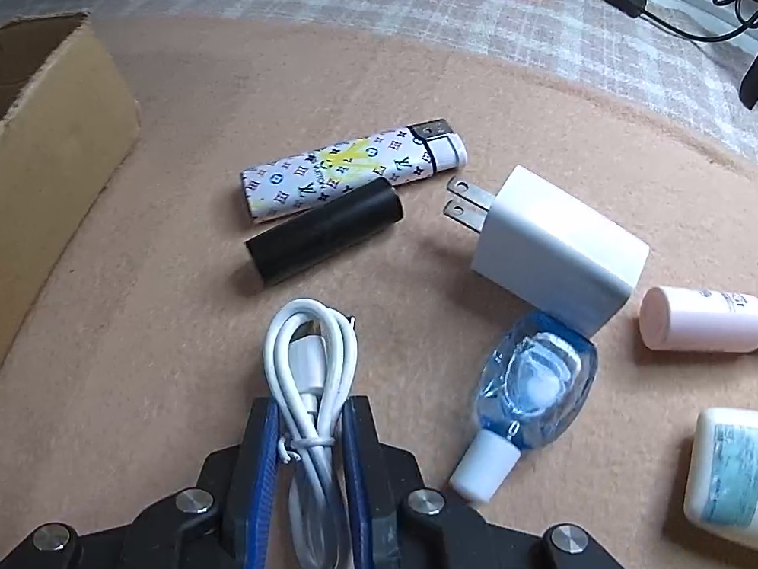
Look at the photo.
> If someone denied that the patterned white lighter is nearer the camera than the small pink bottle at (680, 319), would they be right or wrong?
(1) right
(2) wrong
(1)
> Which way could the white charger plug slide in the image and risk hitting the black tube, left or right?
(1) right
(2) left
(2)
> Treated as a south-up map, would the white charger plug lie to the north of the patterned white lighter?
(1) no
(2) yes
(2)
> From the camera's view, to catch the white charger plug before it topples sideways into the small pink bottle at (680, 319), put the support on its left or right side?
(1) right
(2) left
(1)
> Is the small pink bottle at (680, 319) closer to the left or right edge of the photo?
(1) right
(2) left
(1)
